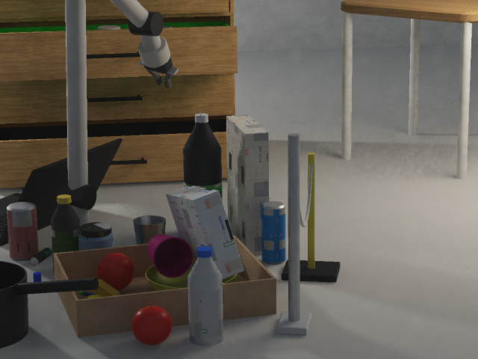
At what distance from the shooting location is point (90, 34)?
3428mm

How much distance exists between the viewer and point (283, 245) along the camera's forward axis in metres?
2.85

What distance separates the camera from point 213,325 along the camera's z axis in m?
2.41

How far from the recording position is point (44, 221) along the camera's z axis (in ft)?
10.26

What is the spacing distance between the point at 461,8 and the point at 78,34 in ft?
3.80

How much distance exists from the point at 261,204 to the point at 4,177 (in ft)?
2.92

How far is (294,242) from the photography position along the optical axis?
2.44m

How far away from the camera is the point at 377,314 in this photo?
255.8 cm

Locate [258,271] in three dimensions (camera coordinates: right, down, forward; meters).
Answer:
(0.039, 0.191, 2.650)

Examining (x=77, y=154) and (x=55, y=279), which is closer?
(x=55, y=279)

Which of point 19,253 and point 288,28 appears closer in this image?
point 19,253

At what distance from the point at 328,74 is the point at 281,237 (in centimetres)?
230.4

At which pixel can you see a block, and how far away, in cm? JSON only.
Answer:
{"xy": [105, 289], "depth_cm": 258.4}

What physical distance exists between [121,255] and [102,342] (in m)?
0.29

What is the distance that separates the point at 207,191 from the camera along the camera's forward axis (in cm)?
257.1

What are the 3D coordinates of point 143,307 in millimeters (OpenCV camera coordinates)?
(-186, 246, 2482)

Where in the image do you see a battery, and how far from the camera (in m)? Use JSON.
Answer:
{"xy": [40, 256], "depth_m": 2.880}

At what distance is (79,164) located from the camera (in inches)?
114.47

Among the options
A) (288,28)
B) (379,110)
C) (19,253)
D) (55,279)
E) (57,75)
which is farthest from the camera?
(288,28)
